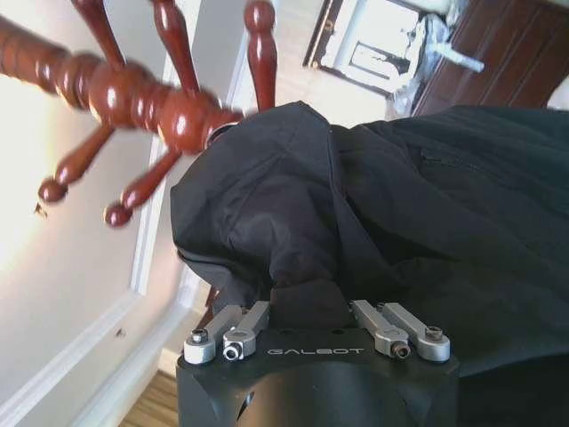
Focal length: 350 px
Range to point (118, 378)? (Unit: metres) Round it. roughly 3.65 metres
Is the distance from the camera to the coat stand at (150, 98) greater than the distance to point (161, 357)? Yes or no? no
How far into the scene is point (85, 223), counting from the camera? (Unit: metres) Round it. roughly 2.30 metres
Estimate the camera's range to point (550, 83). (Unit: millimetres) roughly 2411 millimetres
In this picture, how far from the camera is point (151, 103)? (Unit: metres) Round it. roughly 0.41 metres
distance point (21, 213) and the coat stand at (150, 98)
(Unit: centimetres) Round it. roughly 180 centimetres
